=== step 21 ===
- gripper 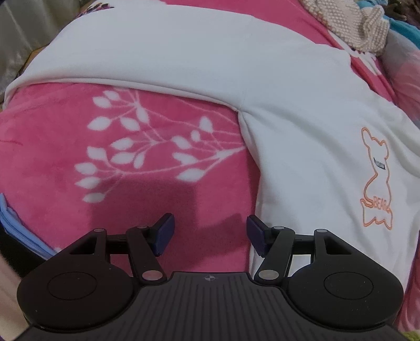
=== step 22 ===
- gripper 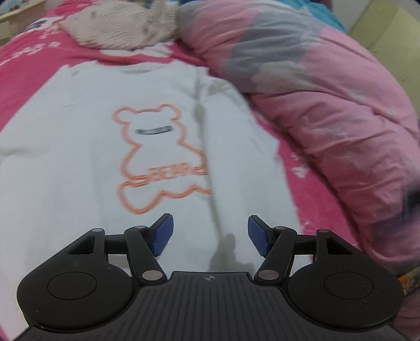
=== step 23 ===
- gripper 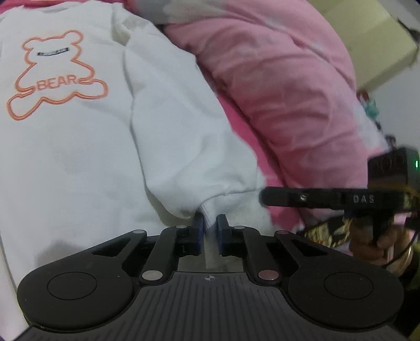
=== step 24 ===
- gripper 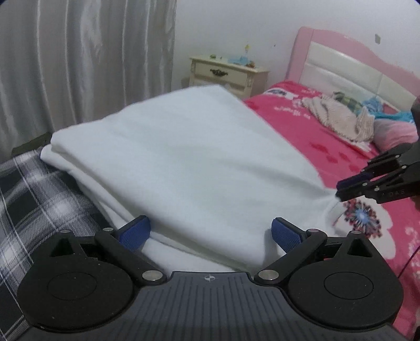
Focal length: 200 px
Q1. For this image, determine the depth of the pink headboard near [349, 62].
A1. The camera is 100.4 centimetres from the pink headboard near [349, 62].

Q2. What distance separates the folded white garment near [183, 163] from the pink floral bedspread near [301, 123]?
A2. 66.3 centimetres

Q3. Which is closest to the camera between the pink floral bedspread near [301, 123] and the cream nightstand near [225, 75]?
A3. Closer: the pink floral bedspread

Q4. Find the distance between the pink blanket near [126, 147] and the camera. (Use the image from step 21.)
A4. It's about 16.2 centimetres away.

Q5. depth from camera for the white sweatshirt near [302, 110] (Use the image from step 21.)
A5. Around 21.6 centimetres.

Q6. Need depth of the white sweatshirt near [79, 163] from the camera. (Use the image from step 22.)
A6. 17.8 centimetres from the camera.

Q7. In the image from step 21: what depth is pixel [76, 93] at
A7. Maybe 15.5 centimetres.

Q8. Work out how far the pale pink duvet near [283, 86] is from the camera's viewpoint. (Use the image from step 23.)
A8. Close to 27.7 centimetres.

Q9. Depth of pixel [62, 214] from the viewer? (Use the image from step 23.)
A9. The depth is 12.3 centimetres.

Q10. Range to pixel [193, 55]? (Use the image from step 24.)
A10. Maybe 141.0 centimetres.

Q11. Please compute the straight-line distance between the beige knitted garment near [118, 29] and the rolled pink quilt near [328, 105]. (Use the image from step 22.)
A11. roughly 53.6 centimetres

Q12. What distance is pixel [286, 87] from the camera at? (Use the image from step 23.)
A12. 27.6 centimetres, roughly.

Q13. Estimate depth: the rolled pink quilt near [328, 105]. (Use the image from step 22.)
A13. Roughly 29.4 centimetres from the viewpoint.

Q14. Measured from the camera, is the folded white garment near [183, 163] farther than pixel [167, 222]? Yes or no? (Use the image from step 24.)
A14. yes

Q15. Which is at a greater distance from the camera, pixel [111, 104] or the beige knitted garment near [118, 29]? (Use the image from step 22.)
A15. The beige knitted garment near [118, 29] is the farther one.

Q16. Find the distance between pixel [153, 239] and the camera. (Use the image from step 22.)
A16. It's 9.6 centimetres away.

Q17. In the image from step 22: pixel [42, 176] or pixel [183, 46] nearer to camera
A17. Pixel [42, 176] is nearer.

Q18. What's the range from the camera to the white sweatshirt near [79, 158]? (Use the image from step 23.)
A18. Approximately 15.1 centimetres.

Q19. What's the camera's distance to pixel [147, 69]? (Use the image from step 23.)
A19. Roughly 23.8 centimetres from the viewpoint.

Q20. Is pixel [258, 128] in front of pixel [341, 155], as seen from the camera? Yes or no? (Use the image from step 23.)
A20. no

